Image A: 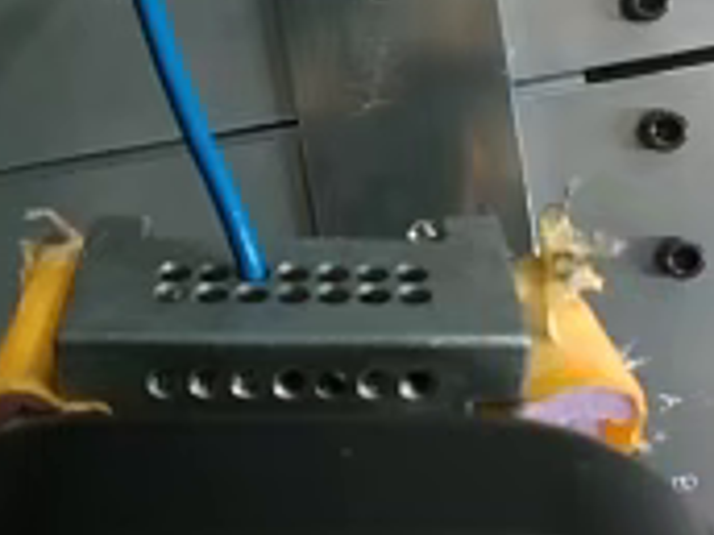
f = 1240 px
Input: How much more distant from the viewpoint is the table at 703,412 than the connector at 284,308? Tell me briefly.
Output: Roughly 190 millimeters farther from the camera.
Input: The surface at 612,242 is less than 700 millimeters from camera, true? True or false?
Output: True
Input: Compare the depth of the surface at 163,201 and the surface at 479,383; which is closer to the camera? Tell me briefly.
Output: the surface at 479,383
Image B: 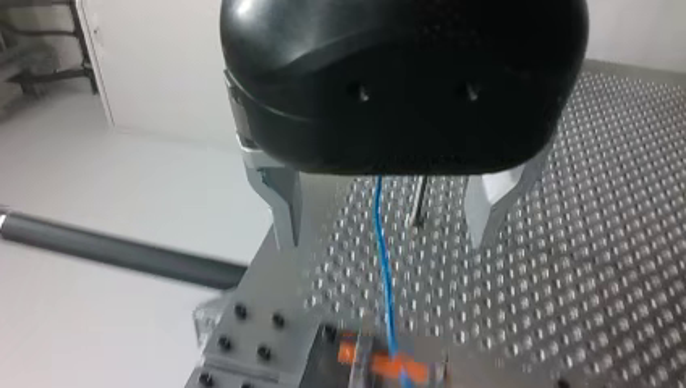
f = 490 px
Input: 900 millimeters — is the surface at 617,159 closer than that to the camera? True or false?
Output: True
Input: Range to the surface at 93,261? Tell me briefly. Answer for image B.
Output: 473 millimeters.
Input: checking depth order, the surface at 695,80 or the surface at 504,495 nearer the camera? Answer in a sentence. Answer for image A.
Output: The surface at 504,495 is closer.
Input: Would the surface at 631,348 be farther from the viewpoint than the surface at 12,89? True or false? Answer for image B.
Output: False
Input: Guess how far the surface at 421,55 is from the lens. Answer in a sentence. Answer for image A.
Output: I'd estimate 288 millimeters.
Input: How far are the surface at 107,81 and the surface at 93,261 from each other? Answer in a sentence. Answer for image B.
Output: I get 1461 millimeters.
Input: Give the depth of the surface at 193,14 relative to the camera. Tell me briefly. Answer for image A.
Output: 293 millimeters, roughly.
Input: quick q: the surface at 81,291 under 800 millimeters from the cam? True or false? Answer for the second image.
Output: False
